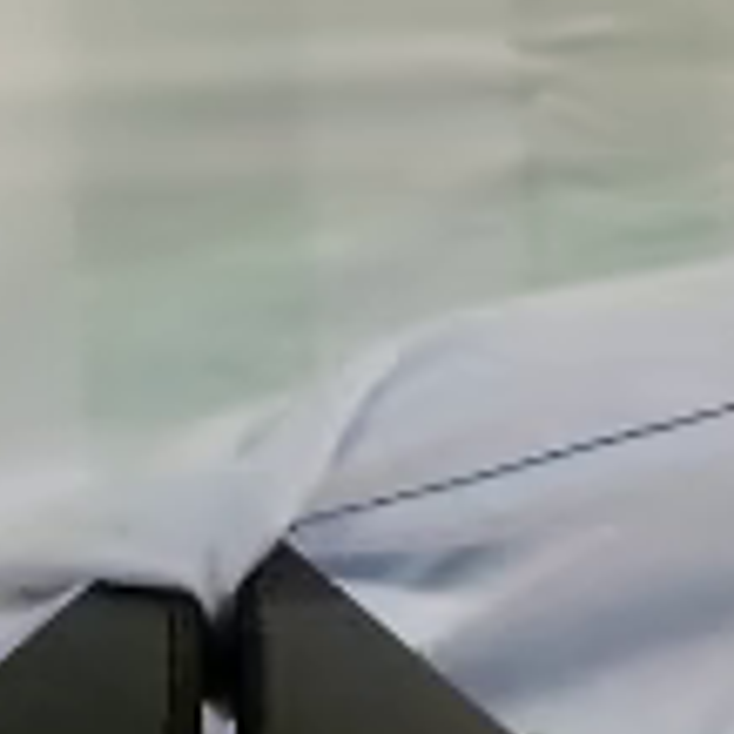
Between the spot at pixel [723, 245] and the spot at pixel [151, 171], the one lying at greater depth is the spot at pixel [723, 245].
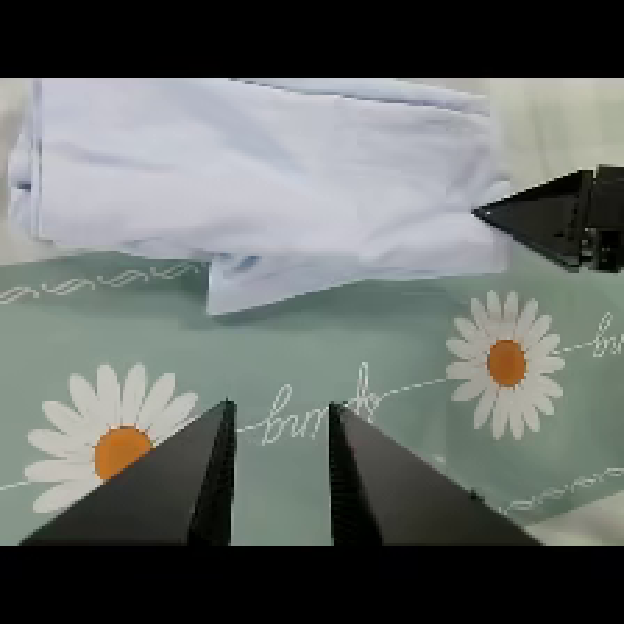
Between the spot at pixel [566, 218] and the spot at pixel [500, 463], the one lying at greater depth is the spot at pixel [500, 463].
